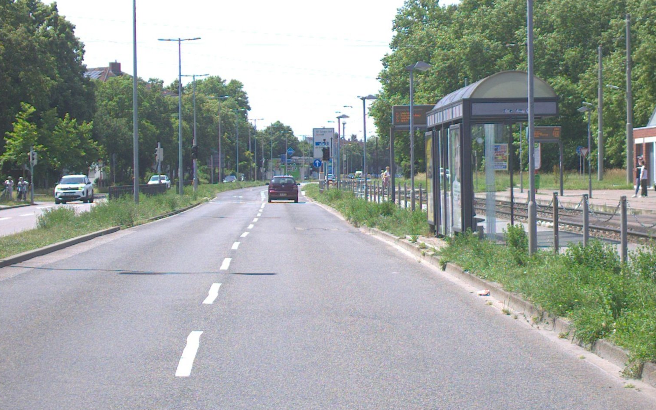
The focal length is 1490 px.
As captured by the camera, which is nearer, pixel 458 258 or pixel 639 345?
pixel 639 345

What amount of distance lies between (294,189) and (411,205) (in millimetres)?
36191

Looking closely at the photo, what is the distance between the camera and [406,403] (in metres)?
9.80

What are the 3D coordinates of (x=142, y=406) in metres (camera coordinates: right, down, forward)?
(-1.19, 1.28, 9.54)

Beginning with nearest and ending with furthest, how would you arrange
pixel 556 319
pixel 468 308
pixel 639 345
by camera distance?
pixel 639 345 → pixel 556 319 → pixel 468 308

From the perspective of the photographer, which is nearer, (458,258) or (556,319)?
(556,319)

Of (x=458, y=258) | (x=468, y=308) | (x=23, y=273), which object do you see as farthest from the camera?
(x=458, y=258)

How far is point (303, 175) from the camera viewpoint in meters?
78.9

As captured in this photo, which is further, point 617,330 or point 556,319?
point 556,319

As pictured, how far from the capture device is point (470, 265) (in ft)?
71.2

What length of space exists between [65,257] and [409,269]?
603 cm

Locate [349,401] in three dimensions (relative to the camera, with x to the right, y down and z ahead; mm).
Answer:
(142, 1305, 9957)

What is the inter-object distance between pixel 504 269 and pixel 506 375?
8.50 meters

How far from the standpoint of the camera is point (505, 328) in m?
14.4

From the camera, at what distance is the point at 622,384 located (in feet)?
35.3

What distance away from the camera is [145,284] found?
63.0ft

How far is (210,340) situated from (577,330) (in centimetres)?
345

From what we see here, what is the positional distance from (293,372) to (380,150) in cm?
4324

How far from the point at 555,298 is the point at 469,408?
203 inches

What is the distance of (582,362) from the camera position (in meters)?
12.0

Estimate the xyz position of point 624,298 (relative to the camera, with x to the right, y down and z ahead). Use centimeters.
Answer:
(255, 80, 1277)

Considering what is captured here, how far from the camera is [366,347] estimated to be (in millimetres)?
12832

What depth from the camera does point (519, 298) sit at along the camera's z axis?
16877 mm
